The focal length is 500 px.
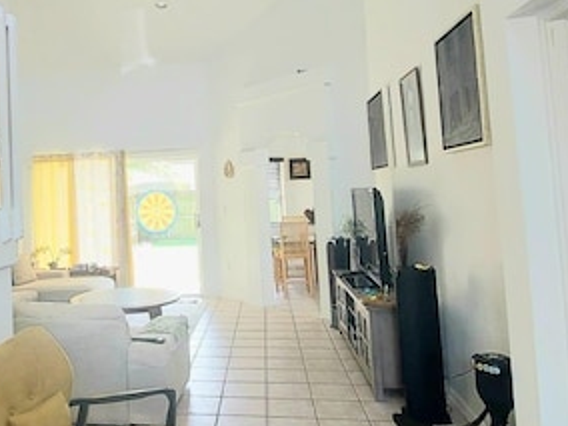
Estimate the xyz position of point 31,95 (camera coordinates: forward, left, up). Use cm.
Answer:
(694, 391, 182)

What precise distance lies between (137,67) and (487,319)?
5.65 m

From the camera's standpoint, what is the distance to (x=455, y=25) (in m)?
2.97

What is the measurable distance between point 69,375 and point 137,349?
3.21 feet

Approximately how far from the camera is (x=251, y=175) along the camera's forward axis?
21.4ft

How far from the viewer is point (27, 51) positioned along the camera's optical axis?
238 inches

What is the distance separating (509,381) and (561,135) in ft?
3.75

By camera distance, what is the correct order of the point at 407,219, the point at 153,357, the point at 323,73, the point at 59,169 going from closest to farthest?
the point at 153,357 → the point at 407,219 → the point at 323,73 → the point at 59,169

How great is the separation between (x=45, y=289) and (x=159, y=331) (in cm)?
215

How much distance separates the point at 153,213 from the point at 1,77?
542 cm

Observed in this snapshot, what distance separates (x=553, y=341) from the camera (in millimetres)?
2352

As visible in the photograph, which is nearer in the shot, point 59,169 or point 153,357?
point 153,357

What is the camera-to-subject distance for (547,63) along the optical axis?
2.28 metres

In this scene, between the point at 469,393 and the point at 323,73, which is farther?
the point at 323,73

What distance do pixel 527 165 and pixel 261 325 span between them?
396 centimetres

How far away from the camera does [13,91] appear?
7.60 ft

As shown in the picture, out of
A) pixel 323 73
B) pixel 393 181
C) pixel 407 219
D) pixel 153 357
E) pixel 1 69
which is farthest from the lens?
pixel 323 73

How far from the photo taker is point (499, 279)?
2.94 m

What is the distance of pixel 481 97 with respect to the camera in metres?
2.74

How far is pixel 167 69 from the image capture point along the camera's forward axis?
709cm

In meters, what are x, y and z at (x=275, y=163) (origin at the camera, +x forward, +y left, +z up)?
(8.83, 0.26, 0.90)

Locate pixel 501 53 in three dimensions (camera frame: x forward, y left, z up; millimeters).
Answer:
(2328, -862, 691)
